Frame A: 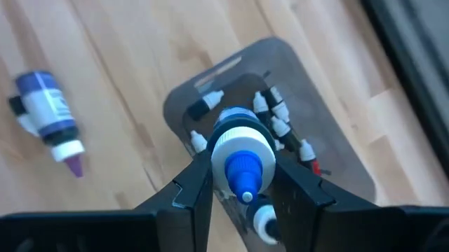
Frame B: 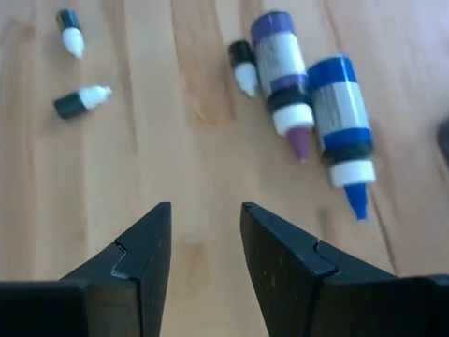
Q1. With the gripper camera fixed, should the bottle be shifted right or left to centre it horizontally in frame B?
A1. left

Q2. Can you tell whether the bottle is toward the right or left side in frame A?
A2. left

